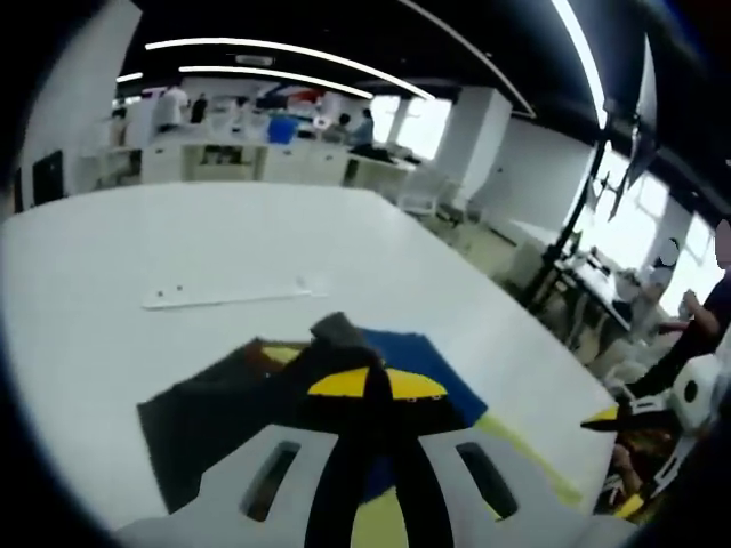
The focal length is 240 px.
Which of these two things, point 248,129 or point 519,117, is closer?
point 248,129

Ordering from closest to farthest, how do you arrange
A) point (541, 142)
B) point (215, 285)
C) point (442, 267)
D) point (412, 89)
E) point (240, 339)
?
point (240, 339)
point (215, 285)
point (442, 267)
point (541, 142)
point (412, 89)

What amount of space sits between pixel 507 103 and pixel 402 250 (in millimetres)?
4333

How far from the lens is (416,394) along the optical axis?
0.288ft

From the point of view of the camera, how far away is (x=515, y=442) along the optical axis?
0.692 feet

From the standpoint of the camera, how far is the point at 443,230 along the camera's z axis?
3190 mm

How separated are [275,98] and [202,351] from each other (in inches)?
246.12

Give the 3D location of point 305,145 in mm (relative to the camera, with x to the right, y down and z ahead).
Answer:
(-621, -1113, 1911)

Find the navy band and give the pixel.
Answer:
(428,356)

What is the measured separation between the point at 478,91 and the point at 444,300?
4.26 meters

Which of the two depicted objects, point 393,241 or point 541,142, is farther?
point 541,142

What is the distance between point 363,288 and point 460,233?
3.27m

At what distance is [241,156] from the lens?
11.648ft

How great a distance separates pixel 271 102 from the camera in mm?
4345

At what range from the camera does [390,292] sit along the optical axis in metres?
0.42

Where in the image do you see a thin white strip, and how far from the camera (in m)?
(229, 295), 0.303 m

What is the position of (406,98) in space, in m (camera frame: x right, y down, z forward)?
(0.739, -4.080, 4.722)

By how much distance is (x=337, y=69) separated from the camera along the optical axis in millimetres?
4151

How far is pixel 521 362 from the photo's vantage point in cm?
34.9
